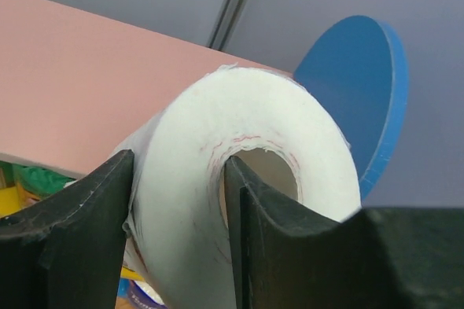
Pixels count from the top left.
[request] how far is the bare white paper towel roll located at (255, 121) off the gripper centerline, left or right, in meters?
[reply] Right 0.03 m
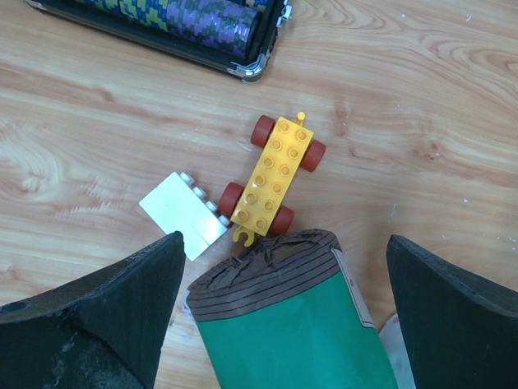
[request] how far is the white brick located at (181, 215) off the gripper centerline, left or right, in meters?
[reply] Left 0.08 m
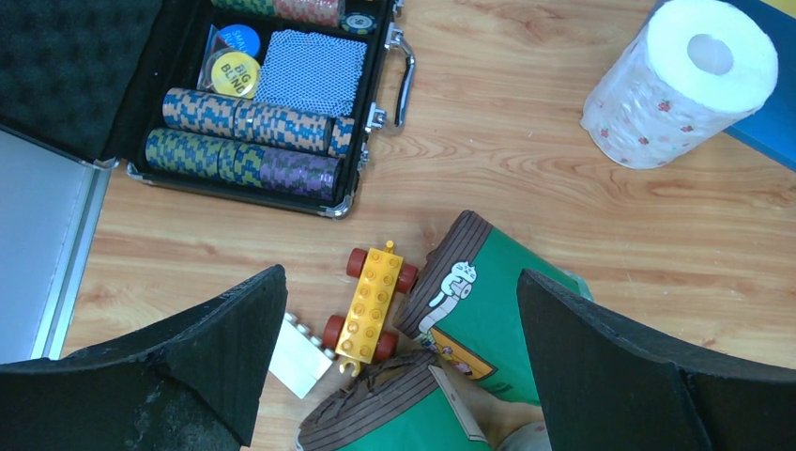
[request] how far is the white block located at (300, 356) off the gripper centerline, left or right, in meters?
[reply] Left 0.09 m
